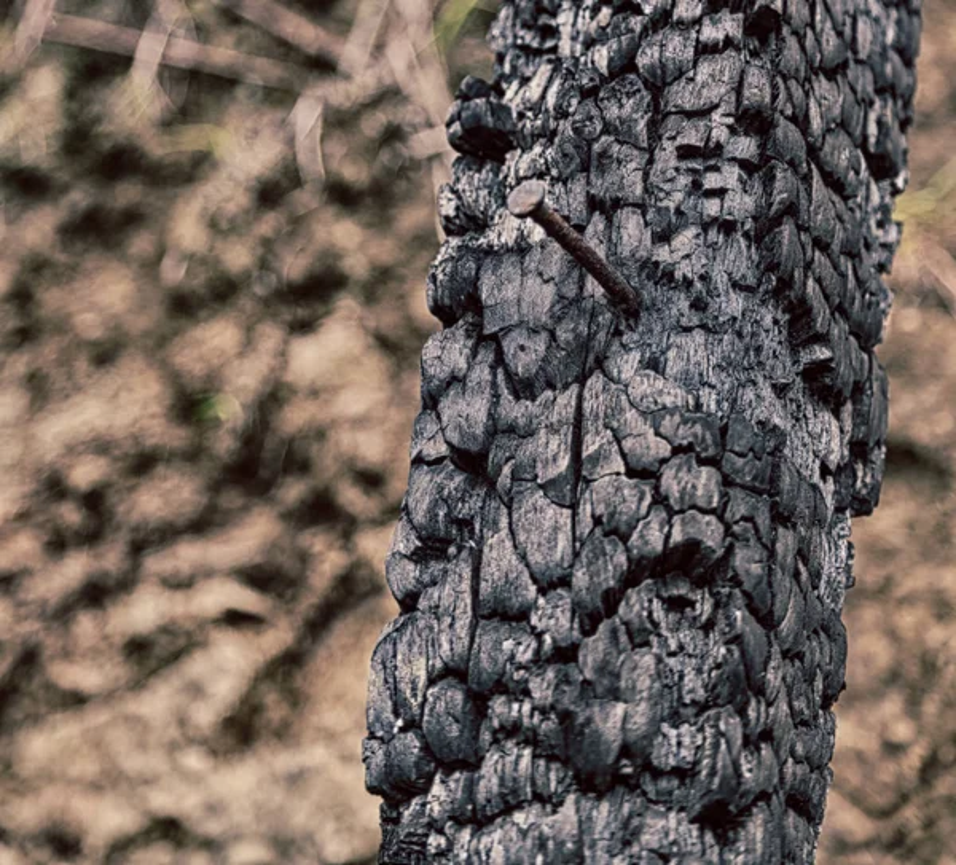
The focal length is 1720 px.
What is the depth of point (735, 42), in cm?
39.4
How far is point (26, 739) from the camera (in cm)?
62.9
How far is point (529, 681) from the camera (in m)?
0.36
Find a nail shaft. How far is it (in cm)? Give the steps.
Position in the image: (572, 242)
Edges: (517, 187), (639, 311)
Size in pixels = sqrt((639 - 517)^2 + (311 - 187)^2) = 174 px
Physical size: about 3.8 cm
Distance = focal length * physical size / size in pixels = 1720 * 3.8 / 174 = 37.6 cm
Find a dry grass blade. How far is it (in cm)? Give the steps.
Position in the image: (177, 53)
Edges: (47, 27), (308, 82)
Size in pixels = sqrt((308 - 47)^2 + (82 - 27)^2) = 267 px
Physical size: about 11.2 cm
Distance = focal length * physical size / size in pixels = 1720 * 11.2 / 267 = 72.1 cm
